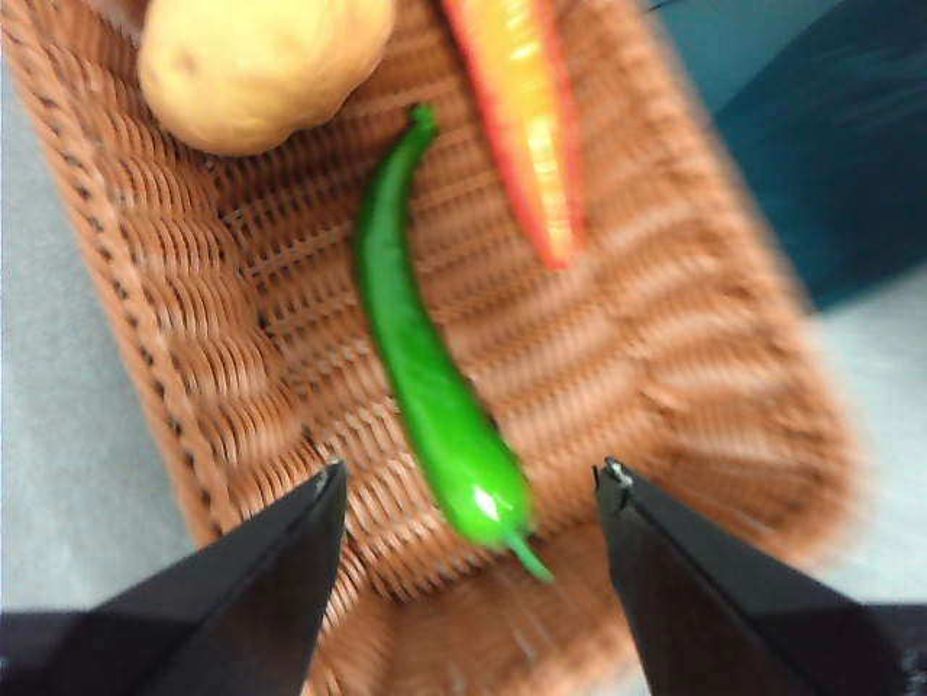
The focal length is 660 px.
so is the pepper left of the tool tip or what Yes
What side-to-side motion aligns the claw with the potato, in millimetres? Reply in plain English. Around 70 mm to the left.
quick check: the carrot left or right of the tool tip
Reply in plain English. Looks like right.
How far does the camera sit from the potato, in millimetres? Reply in plain English. Estimated at 207 mm.
With 130 mm more along my pointing direction, would I still be short of the pepper? No
Question for the scene: gripper goes 300 mm ahead in its facing direction — is the carrot still beyond it? No
